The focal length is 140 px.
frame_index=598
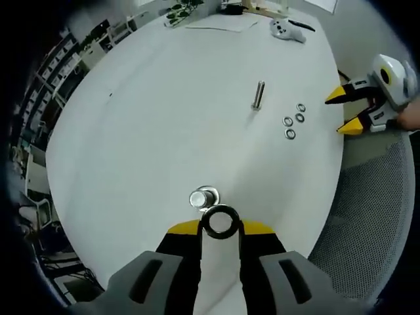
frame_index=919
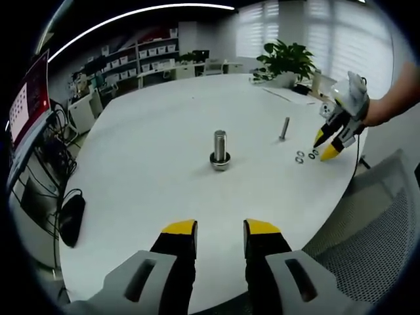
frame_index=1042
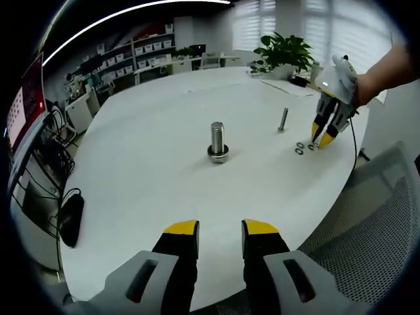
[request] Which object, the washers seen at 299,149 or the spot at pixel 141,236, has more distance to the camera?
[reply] the washers seen at 299,149
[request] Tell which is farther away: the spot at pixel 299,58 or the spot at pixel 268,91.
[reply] the spot at pixel 299,58
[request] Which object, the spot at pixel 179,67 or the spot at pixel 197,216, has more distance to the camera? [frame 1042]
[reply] the spot at pixel 179,67
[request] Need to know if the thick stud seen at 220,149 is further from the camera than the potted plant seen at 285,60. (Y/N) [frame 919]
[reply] N
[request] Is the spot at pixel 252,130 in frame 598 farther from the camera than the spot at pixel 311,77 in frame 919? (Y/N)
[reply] N
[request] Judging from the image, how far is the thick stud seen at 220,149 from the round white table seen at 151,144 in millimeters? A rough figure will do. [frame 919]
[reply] 185 millimeters
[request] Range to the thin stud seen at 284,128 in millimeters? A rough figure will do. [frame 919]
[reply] 293 millimeters
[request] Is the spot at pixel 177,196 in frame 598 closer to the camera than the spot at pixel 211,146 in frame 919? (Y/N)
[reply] Y
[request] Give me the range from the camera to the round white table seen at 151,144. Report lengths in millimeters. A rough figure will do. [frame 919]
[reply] 306 millimeters
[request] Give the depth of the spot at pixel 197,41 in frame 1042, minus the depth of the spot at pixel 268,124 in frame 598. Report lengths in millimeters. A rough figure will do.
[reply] 3043 millimeters
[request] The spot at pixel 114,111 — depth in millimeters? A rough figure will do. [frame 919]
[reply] 530 millimeters
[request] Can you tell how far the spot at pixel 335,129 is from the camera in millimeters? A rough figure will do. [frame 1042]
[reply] 207 millimeters
